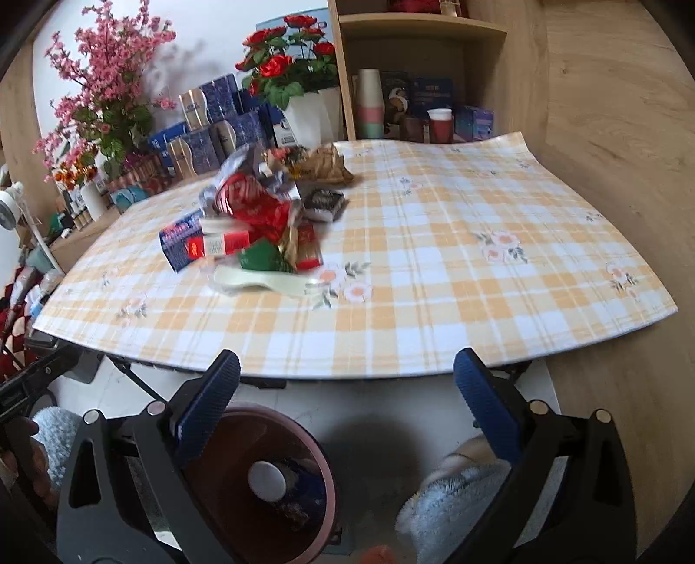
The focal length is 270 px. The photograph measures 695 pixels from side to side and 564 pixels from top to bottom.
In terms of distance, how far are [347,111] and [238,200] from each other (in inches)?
17.19

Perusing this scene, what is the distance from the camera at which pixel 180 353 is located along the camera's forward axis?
21.4cm

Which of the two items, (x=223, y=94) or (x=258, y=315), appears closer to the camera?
(x=258, y=315)

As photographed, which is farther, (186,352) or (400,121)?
(400,121)

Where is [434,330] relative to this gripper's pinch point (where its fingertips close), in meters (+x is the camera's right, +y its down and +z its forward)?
(0.068, 0.006, 0.075)

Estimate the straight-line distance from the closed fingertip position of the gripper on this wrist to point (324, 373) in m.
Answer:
0.071

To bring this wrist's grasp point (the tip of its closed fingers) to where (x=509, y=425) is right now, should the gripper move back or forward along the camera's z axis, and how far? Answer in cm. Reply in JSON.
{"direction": "back", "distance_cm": 7.0}

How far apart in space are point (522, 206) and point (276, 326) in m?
0.380

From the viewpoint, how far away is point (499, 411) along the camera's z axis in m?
0.066

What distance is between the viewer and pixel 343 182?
1.391 feet

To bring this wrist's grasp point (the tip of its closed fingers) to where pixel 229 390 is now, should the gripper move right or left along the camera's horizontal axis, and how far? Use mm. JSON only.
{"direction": "left", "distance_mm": 47}

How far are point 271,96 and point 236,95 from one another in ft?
1.144

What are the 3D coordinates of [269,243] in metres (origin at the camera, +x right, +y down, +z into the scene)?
(-0.074, -0.033, 0.242)

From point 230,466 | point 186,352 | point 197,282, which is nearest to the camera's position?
point 186,352

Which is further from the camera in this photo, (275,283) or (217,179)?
(217,179)

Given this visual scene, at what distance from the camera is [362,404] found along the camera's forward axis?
64.5cm

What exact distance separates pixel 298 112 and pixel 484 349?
64.9cm

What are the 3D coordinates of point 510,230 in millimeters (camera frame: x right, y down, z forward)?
(207, -62, 293)

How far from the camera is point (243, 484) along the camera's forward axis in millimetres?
378

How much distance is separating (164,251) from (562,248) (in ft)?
1.686

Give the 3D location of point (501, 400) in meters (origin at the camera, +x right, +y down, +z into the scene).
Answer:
(0.047, 0.038, 0.067)

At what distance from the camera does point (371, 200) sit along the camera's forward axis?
0.382 m

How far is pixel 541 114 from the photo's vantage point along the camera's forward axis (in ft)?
1.528

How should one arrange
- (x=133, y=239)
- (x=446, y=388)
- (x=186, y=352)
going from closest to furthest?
(x=186, y=352) → (x=133, y=239) → (x=446, y=388)

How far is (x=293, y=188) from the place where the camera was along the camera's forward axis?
39.0 centimetres

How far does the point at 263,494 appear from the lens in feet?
1.197

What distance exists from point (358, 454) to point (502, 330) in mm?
531
